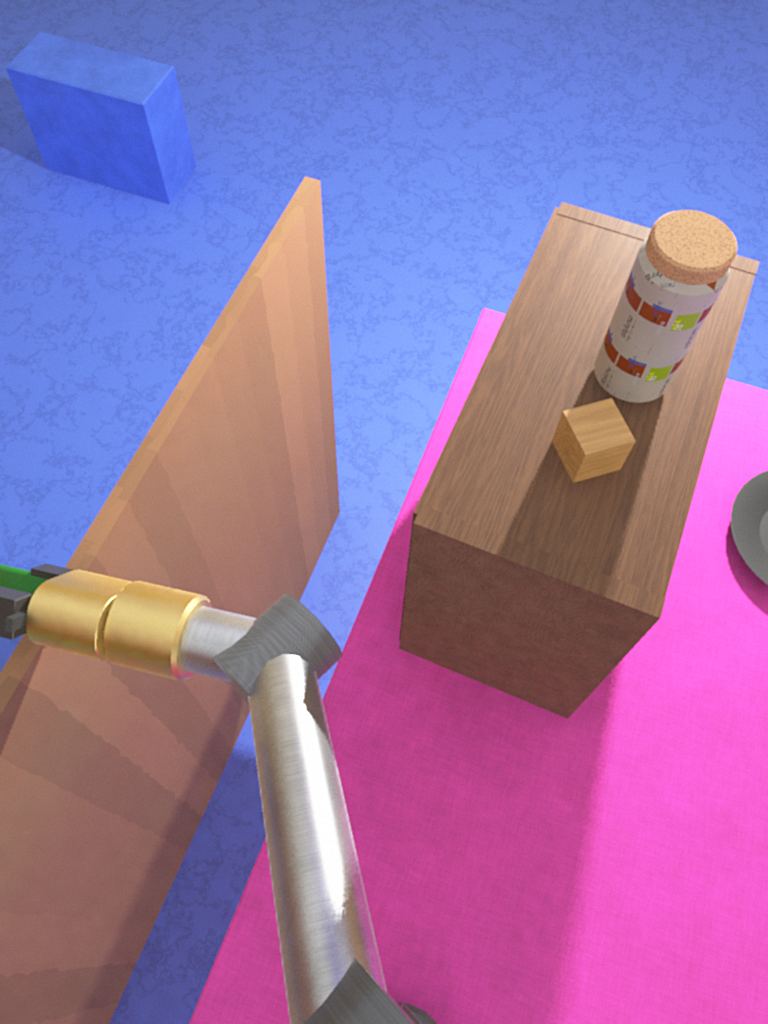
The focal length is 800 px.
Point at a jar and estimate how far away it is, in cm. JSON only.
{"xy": [664, 303], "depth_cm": 53.5}
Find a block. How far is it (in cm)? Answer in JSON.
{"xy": [592, 440], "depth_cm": 57.1}
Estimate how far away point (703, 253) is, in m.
0.514
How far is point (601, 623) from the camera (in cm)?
59.3
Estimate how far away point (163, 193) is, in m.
2.153
